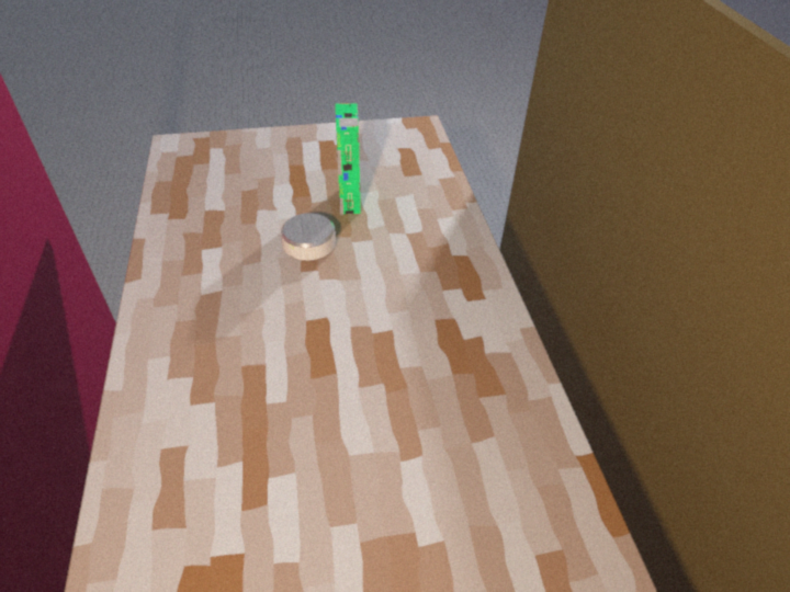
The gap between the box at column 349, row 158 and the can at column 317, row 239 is 51 millimetres.
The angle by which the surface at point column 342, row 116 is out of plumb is 90 degrees.
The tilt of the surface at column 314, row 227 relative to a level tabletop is 0 degrees.
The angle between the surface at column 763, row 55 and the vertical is 0 degrees.
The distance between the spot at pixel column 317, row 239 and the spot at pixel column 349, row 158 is 142 millimetres.
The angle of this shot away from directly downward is 45 degrees.
